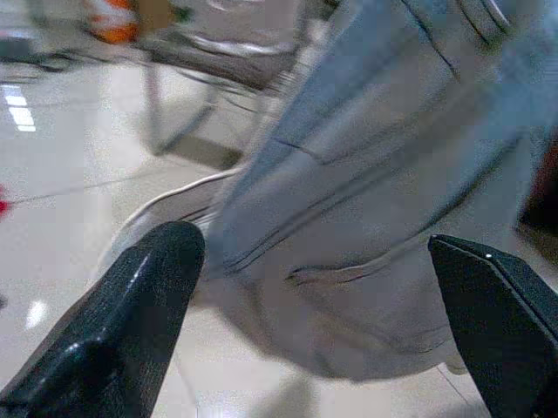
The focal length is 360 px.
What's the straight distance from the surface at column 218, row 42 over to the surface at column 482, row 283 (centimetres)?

103.1 cm

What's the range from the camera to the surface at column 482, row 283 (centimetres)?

7.9 cm

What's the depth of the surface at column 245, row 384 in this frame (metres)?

0.829 m

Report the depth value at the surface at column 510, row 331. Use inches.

2.7 in

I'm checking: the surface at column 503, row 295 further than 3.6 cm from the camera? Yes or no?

yes

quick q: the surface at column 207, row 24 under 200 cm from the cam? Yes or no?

yes

